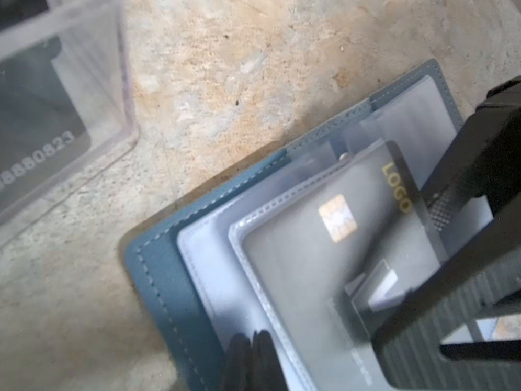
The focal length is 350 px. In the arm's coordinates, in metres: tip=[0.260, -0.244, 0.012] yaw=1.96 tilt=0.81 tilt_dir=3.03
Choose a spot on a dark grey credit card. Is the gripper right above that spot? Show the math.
Dark grey credit card: pixel (331, 251)
Where the gripper would land: (231, 344)
Gap right in the image ≈ 0.022 m
Gap up in the image ≈ 0.025 m
Image right, in the arm's axes = (cos(yaw), sin(yaw)) = (cos(1.96), sin(1.96)) = (-0.379, 0.925)
Image up, in the arm's axes = (-sin(yaw), cos(yaw)) = (-0.925, -0.379)
Move = gap right × image right + gap up × image up = 0.022 × (-0.379, 0.925) + 0.025 × (-0.925, -0.379) = (-0.031, 0.011) m
Goal = tip + move = (0.260, -0.244) + (-0.031, 0.011) = (0.229, -0.233) m
Length of the move = √((-0.031)² + 0.011²) = 0.033 m
Lined up (within 0.02 m)? 0.033 ≥ 0.02, so no
